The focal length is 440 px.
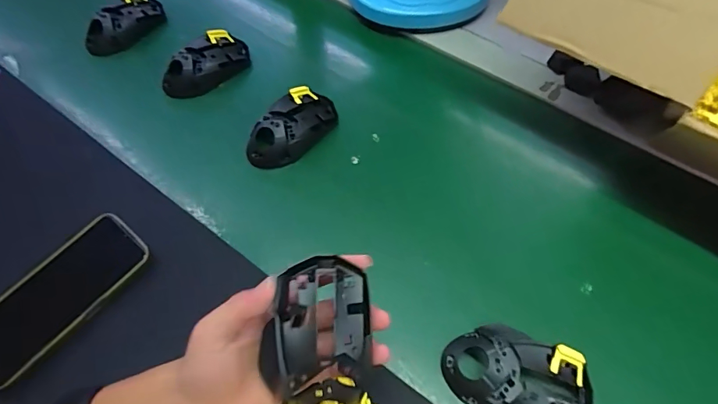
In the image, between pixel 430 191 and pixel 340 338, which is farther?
pixel 430 191

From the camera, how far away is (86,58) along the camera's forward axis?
614 mm

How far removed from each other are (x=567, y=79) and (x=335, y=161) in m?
0.30

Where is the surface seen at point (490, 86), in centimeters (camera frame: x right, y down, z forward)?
(16.1, -14.2, 54.5)

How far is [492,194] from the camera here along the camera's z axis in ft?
1.57

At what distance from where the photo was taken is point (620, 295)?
16.02 inches

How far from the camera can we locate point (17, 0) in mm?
920

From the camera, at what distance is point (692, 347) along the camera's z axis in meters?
0.38

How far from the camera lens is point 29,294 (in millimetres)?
416

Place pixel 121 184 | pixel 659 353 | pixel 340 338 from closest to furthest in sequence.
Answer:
pixel 340 338 < pixel 659 353 < pixel 121 184

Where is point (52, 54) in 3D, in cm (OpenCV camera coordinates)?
(-43.6, -21.1, 63.3)

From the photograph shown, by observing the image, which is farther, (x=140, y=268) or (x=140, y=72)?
(x=140, y=72)

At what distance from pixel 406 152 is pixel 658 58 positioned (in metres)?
0.25

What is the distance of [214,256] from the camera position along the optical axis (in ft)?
1.44

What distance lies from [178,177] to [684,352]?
59.9 cm

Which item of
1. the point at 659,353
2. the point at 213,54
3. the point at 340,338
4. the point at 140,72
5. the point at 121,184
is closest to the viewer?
the point at 340,338

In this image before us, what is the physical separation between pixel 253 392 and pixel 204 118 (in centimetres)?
40.3

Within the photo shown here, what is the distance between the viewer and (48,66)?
2.090 ft

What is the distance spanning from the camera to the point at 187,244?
1.472ft

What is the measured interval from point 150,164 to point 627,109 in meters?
0.61

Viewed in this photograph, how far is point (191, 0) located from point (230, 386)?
2.356ft

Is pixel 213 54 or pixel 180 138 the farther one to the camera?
pixel 180 138

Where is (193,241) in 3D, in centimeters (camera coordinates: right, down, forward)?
(-16.7, 4.0, 44.9)
